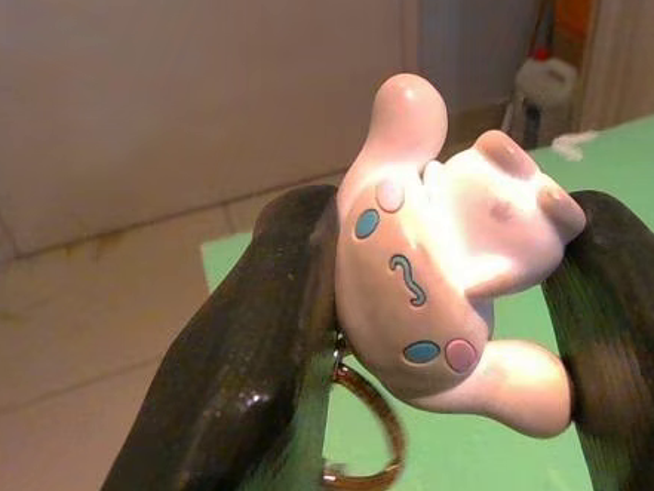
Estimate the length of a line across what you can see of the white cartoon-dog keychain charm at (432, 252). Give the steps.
Real span ≈ 2.9 cm
Opposite edges: (337, 245), (559, 262)
Apparent span = sqrt((559 - 337)^2 + (262 - 245)^2) = 223 px
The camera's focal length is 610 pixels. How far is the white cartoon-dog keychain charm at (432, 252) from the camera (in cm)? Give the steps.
Distance from the camera = focal length * real span / apparent span = 610 * 2.9 / 223 = 7.9 cm
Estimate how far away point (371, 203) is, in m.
0.080
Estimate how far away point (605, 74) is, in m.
1.015
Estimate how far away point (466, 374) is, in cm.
7.6
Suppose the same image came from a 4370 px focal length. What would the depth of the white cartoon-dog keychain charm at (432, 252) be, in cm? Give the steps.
Distance from the camera = focal length * real span / apparent span = 4370 * 2.9 / 223 = 56.8 cm
